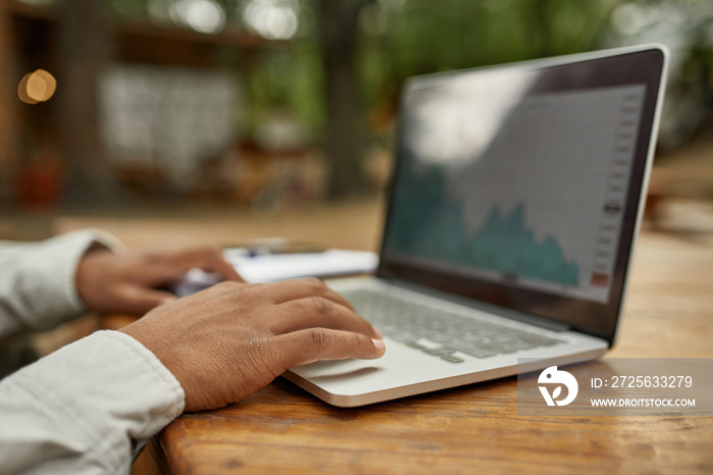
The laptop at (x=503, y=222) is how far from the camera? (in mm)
637 millimeters

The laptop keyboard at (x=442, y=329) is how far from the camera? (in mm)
571 millimeters

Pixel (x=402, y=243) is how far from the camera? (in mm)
740 millimeters

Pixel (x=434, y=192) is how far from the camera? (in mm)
712 millimeters

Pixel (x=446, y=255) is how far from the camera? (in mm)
686 millimeters

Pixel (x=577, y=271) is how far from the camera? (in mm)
573 millimeters

